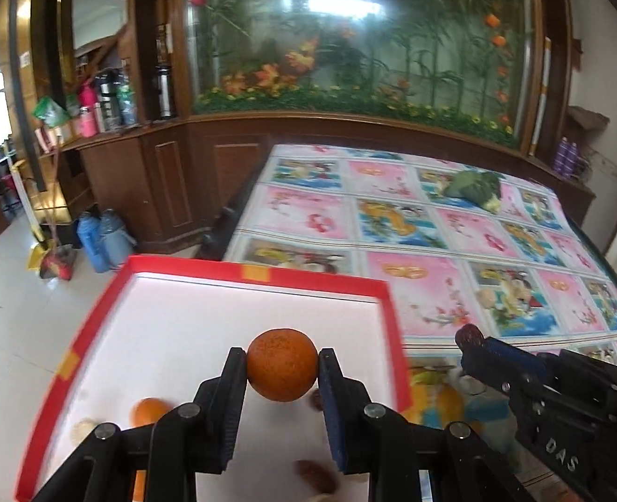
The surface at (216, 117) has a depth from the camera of 118.9 centimeters.
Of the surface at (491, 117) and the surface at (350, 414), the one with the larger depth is the surface at (491, 117).
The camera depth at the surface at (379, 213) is 43.1 centimeters.
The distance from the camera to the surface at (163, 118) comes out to 124.2 centimeters.
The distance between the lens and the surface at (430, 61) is 107.7 centimeters.
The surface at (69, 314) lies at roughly 109.4 centimeters from the camera.
